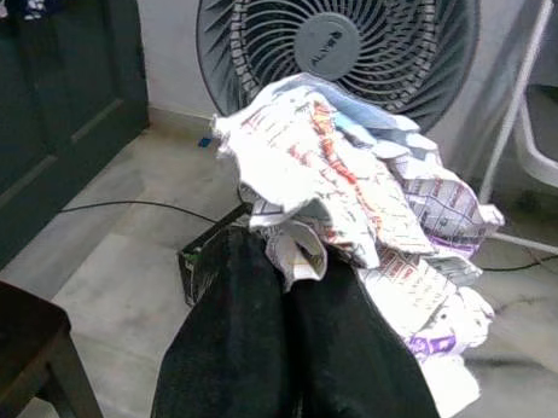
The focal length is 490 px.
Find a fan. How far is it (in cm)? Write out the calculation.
Pixel: (370, 10)
Endpoints: (197, 27), (477, 27)
Apparent size = 477 - 197 = 280 px
Actual size ≈ 25.3 cm
Depth = focal length × actual size / apparent size = 490 × 25.3 / 280 = 44.3 cm
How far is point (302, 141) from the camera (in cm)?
9.1
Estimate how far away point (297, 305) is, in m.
0.068
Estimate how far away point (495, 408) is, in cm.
86.3
